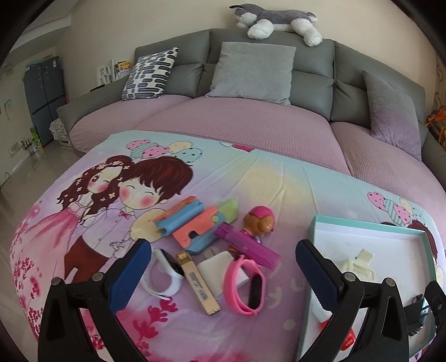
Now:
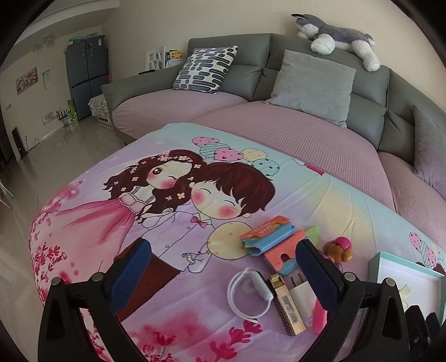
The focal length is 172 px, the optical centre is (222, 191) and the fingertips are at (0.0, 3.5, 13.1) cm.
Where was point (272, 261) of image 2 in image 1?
[178, 239]
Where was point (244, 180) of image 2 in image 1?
[164, 171]
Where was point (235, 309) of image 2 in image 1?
[146, 287]
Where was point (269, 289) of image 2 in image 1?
[170, 265]
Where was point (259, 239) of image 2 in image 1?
[164, 219]
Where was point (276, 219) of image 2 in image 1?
[185, 199]
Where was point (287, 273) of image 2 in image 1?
[198, 249]
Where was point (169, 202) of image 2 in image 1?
[102, 202]
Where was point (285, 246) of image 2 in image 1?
[193, 223]
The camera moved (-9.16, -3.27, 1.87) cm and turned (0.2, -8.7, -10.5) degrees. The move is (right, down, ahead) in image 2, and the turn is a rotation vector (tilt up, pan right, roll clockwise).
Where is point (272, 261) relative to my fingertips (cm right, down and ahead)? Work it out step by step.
Match in image 1: (178, 239)
Lens distortion: too large to triangulate
Depth ~ 18.7 cm
Right of the camera ~ 6.0 cm
Down from the camera ~ 8.3 cm
Offset = (right, down, depth) - fingertips = (6.0, 8.3, 18.7) - (0.0, 3.5, 13.1) = (6.0, 4.8, 5.6) cm
Between the fingers? no
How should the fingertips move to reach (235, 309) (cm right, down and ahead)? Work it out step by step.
Match in image 1: (146, 287)
Lens distortion: too large to triangulate
Depth ~ 14.7 cm
Right of the camera ~ 1.4 cm
Down from the camera ~ 12.2 cm
Offset = (right, down, depth) - fingertips = (1.4, 12.2, 14.7) - (0.0, 3.5, 13.1) = (1.4, 8.7, 1.6) cm
Between the fingers? no
